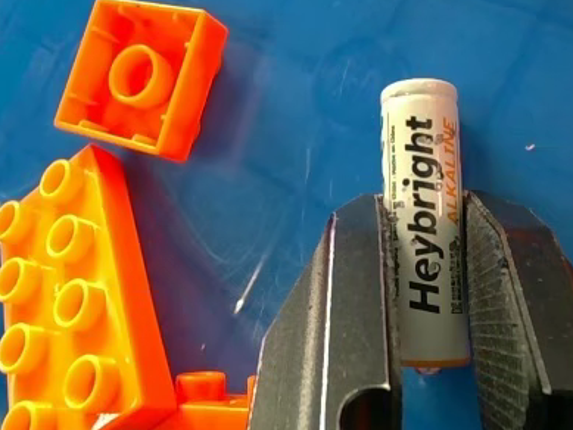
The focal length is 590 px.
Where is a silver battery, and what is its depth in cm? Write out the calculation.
Position in the image: (420, 239)
Endpoints: (417, 80), (432, 370)
Size in pixels = sqrt((432 - 417)^2 + (370 - 80)^2) = 290 px
Real size ≈ 4.8 cm
Depth = focal length * real size / size in pixels = 590 * 4.8 / 290 = 9.8 cm
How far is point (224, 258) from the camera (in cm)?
12.9
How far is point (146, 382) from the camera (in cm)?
10.7
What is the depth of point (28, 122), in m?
0.162
